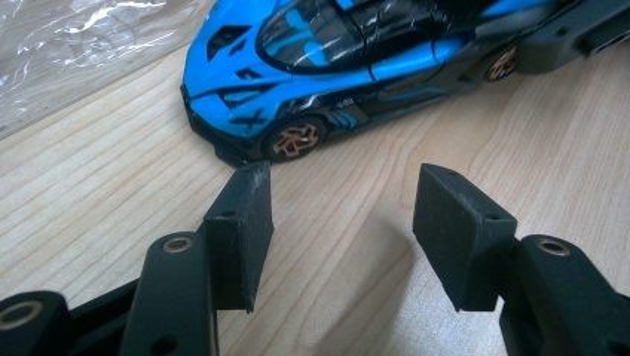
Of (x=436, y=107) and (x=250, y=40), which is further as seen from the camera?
(x=436, y=107)

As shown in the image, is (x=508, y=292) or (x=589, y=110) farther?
(x=589, y=110)

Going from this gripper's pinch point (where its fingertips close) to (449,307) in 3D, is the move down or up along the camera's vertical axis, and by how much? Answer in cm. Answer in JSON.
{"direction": "down", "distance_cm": 3.3}

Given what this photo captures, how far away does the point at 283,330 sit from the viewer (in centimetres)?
9.3

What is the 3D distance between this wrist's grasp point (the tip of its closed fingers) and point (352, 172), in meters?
0.014

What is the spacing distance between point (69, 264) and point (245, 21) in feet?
0.324

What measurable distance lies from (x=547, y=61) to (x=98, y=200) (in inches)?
6.58

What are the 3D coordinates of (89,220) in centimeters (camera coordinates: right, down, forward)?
(-7.3, 1.4, 10.4)

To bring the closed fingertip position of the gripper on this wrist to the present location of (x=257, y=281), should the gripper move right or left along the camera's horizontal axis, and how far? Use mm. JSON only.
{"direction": "left", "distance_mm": 24}

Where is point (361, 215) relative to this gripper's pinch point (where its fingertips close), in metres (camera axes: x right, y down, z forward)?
(0.007, 0.006, 0.000)

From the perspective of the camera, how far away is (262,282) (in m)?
0.100

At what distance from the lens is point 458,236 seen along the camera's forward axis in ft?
0.242

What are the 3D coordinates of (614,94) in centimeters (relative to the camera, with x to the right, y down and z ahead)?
(15.0, -4.2, 16.0)

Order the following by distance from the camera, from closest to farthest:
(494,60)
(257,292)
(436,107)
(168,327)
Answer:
(168,327) → (257,292) → (494,60) → (436,107)

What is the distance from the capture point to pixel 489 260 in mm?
69

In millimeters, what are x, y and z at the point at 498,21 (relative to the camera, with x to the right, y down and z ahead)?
(63, -54, 111)

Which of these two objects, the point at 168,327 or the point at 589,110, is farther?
the point at 589,110

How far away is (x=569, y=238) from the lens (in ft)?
0.386

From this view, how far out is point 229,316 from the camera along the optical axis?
94mm

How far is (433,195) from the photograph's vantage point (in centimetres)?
8.6

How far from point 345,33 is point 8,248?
0.126 meters

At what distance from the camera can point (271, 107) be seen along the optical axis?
0.109m

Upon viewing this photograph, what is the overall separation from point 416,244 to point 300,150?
0.053 metres

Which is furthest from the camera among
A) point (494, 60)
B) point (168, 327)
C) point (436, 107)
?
point (436, 107)

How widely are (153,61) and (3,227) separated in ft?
0.273

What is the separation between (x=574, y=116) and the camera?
0.491 feet

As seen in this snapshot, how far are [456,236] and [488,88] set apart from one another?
11.0 cm
